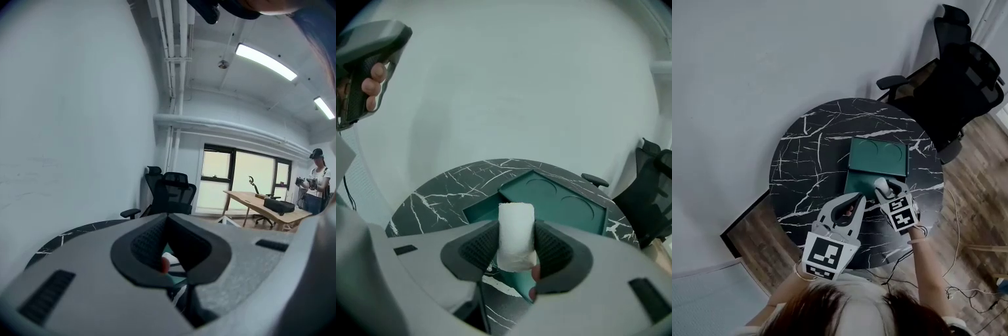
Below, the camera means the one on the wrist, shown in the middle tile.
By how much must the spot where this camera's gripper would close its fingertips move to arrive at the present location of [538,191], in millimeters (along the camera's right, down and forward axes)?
(75, 3, 119)

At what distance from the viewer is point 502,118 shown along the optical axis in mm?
587

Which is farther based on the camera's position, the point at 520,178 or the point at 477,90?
the point at 477,90

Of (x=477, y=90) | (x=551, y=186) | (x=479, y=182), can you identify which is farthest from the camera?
(x=477, y=90)

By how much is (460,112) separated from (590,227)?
30.96 inches

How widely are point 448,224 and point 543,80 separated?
0.80 m

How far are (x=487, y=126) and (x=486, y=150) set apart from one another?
0.16 metres

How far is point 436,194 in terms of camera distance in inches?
11.97

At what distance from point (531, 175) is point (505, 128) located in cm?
44.5

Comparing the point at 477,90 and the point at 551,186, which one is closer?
the point at 551,186

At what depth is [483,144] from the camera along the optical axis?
0.67 metres

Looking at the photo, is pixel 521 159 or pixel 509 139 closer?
pixel 521 159

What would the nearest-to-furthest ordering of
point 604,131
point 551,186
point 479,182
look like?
point 551,186
point 479,182
point 604,131

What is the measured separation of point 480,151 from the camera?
0.70 meters

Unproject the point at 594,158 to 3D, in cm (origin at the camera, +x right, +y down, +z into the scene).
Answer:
(85.4, -9.5, 70.3)

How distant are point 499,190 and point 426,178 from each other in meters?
0.91

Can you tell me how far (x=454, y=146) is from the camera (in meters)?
0.68

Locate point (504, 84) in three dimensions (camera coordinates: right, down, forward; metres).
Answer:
(-0.012, -0.490, 0.481)

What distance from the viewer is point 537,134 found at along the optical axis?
62.9 centimetres

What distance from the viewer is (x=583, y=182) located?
36.4 centimetres

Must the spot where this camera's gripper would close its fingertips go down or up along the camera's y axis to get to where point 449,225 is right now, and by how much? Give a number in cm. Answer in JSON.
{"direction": "down", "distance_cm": 8.6}

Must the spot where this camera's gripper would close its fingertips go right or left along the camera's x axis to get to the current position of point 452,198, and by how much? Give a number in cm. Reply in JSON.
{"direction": "left", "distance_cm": 17.0}

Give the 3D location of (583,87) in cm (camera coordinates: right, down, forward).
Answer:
(51.3, -56.2, 42.6)

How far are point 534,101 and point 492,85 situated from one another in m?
0.28

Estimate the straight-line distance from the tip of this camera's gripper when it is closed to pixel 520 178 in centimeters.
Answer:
16.0

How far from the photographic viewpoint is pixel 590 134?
593 mm

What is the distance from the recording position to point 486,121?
0.60m
